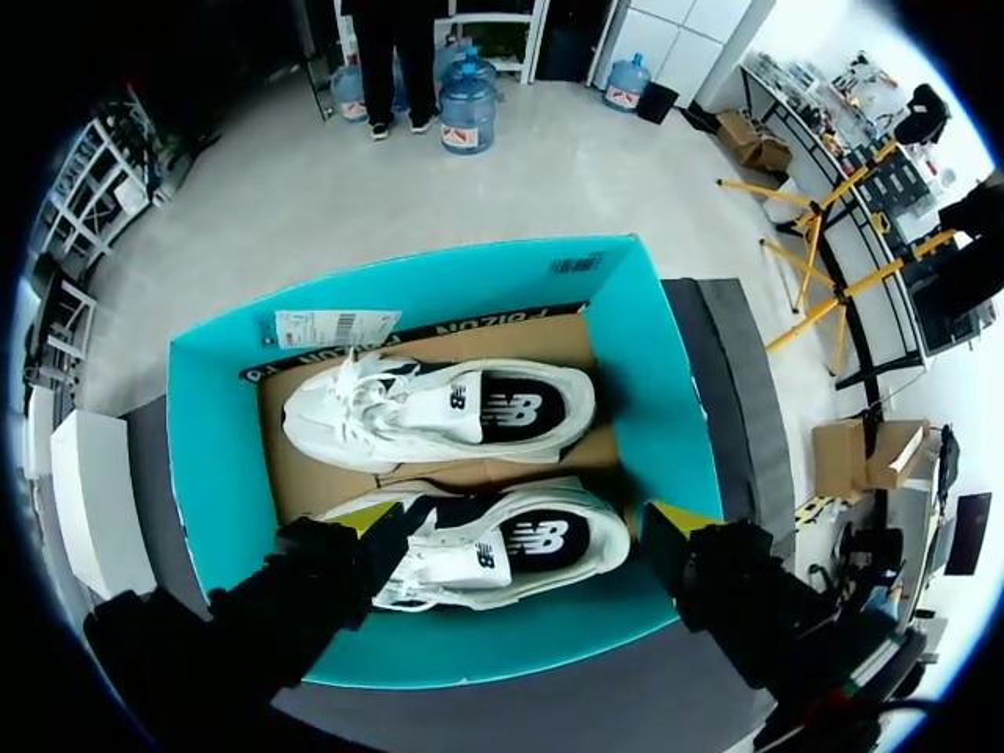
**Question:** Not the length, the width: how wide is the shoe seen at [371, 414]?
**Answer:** Somewhere near 7.1 cm.

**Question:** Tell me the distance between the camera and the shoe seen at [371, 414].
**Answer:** It's about 23.0 cm away.

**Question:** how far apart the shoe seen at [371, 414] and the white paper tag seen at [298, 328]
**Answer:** Around 9.9 cm, point to point.

